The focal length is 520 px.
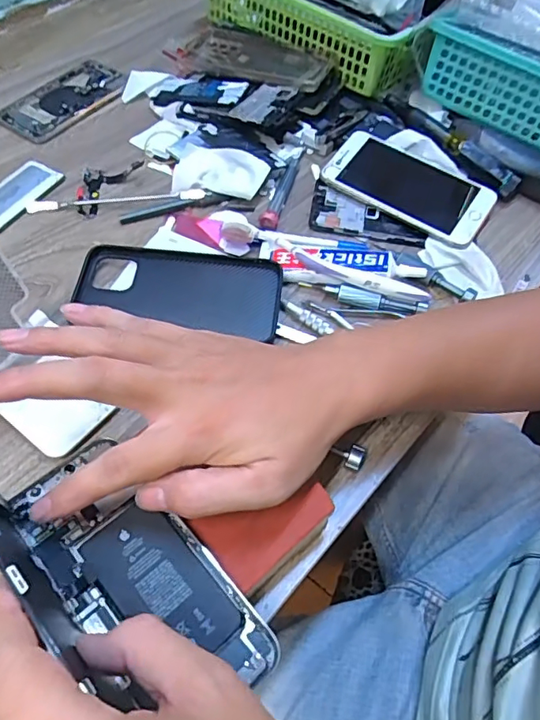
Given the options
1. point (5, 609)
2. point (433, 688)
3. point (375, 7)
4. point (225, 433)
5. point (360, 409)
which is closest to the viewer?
point (5, 609)

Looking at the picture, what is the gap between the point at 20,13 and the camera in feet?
7.113

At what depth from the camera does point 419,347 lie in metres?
0.330

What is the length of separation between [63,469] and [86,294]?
171mm

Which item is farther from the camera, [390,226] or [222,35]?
[222,35]

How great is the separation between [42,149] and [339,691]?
568 millimetres

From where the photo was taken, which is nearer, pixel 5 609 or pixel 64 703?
pixel 64 703

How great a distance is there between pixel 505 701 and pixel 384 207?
1.280 ft

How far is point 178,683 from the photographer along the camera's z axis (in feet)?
0.617

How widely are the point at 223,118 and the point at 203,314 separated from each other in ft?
0.738

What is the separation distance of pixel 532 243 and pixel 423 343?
24.0 cm

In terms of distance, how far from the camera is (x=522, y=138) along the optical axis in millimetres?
527

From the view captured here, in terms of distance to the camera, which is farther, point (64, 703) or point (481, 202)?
point (481, 202)

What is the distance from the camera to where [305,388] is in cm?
29.0

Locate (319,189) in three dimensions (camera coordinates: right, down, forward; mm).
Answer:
(47, -164, 505)

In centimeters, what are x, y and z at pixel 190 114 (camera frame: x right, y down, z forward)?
(-8.3, -25.5, 54.7)

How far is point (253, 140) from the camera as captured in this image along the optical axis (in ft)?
1.737

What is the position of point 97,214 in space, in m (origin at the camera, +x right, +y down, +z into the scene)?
(-0.159, -0.135, 0.485)

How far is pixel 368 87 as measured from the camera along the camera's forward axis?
58.9 centimetres

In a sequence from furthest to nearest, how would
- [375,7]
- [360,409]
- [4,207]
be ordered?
1. [375,7]
2. [4,207]
3. [360,409]

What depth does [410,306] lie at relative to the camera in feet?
1.403

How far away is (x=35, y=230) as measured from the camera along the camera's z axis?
0.473 m

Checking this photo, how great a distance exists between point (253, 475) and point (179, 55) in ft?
1.779
